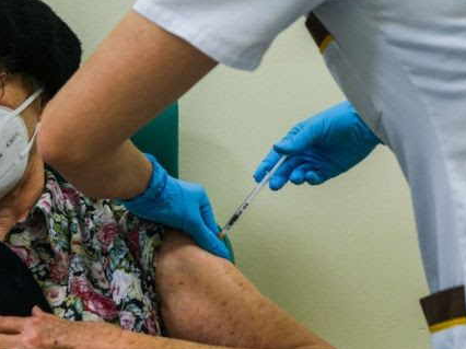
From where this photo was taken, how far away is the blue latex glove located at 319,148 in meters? 1.26
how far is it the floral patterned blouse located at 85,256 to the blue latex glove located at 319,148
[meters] 0.28
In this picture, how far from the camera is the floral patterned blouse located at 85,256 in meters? 1.22
